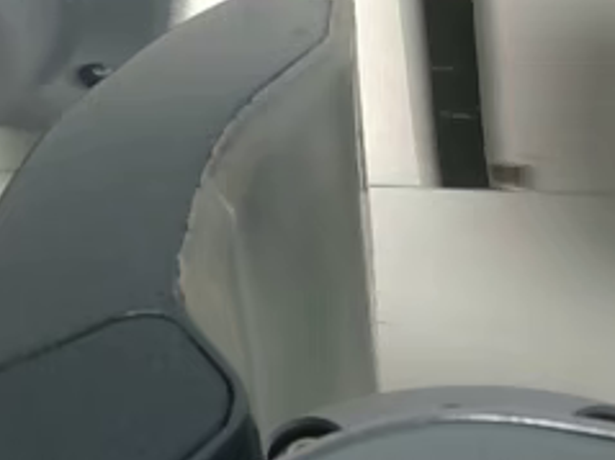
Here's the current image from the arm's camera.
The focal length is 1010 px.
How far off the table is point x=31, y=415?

0.202 m

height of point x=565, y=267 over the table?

0.000 m

